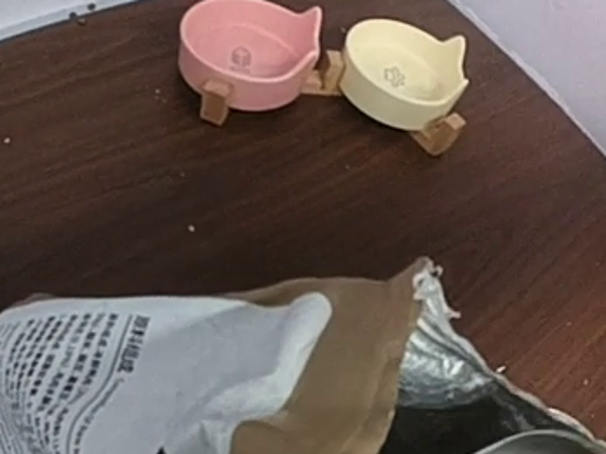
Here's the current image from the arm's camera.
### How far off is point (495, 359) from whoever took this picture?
0.45 m

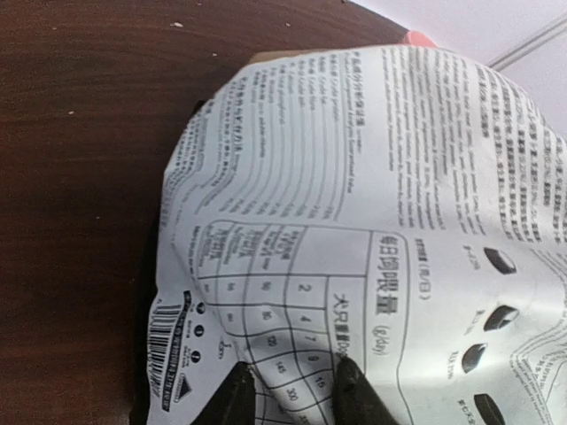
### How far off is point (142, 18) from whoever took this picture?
0.22 m

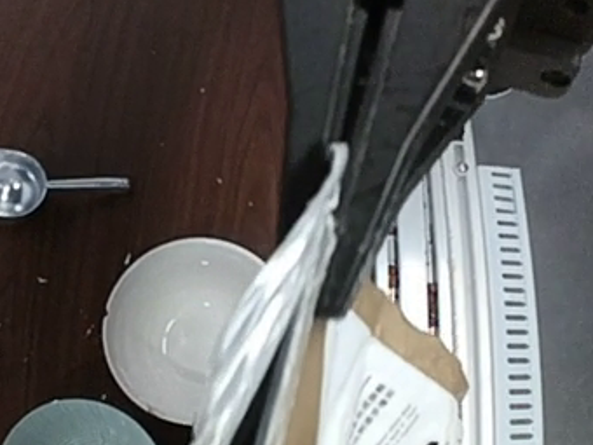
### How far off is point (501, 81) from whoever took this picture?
0.15 m

